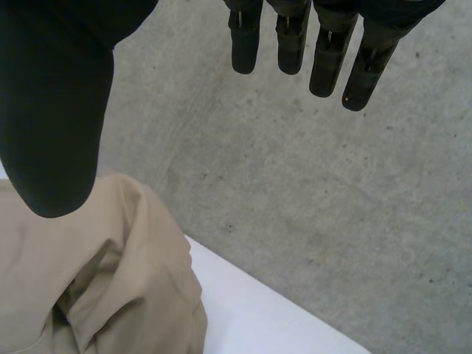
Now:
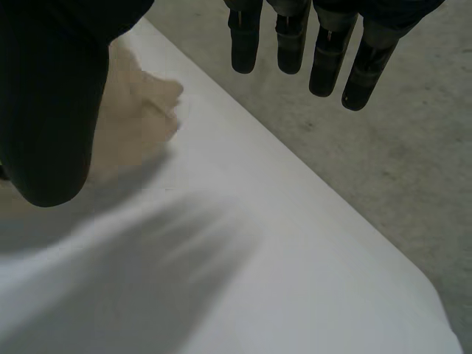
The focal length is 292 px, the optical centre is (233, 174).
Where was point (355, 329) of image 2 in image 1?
out of view
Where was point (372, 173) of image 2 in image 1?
[298, 263]
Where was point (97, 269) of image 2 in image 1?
out of view
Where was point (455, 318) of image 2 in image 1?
out of view
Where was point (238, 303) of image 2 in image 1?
out of view
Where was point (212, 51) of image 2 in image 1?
[118, 167]
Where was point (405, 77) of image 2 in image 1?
[304, 172]
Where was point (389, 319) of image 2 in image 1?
out of view
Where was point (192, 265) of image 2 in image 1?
out of view
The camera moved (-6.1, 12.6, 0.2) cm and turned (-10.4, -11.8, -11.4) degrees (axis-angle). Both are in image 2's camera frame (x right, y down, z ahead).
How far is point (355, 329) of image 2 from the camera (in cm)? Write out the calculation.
Same point in image 1: out of view, so can't triangulate
Depth ≈ 31.8 cm
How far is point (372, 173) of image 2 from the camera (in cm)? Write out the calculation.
Same point in image 1: (298, 263)
Lens distortion: small
Corrected for the turn = (298, 263) rotated by (10.4, 11.8, 11.4) degrees = (346, 229)
Shift in y = 229 − 173 = 56 px
Pixels from centre = 229 − 174 = 55 px
Depth = (focal length × move down − pixels from centre × move ahead) / shift = (292 × 12.6 − 55 × 0.2) / 56 = (3679.2 − 11) / 56 = 3668.2 / 56 = 65.5 cm
